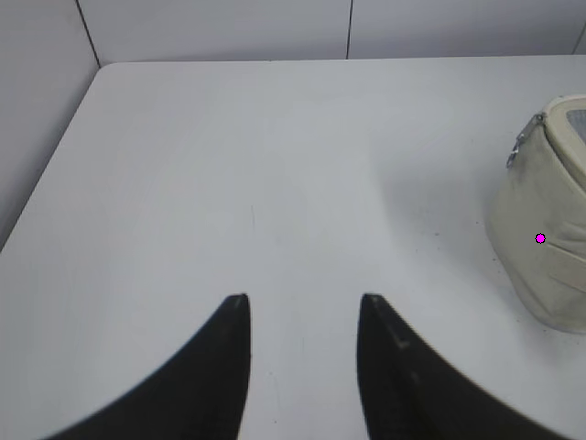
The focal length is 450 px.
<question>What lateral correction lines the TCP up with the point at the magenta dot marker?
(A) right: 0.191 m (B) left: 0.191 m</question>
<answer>(A) right: 0.191 m</answer>
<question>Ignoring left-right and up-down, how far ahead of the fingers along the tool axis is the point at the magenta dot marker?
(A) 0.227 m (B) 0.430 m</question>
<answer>(A) 0.227 m</answer>
